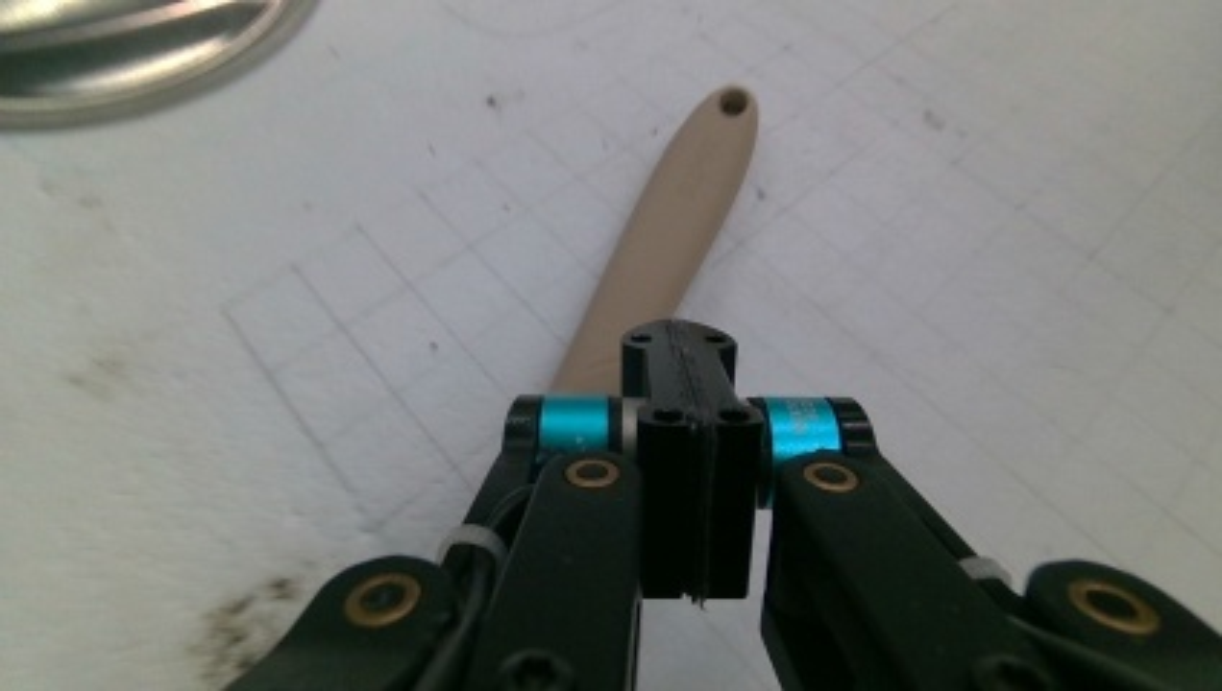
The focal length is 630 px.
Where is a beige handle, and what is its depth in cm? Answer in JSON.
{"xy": [693, 182], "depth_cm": 17.2}
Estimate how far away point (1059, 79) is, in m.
0.22
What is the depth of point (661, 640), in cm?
12.8
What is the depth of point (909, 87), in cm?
21.6
